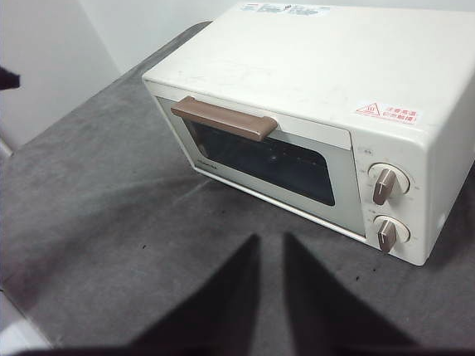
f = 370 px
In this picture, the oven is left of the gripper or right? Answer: Right.
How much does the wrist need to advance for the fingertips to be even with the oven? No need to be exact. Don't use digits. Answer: Twenty-one centimetres.
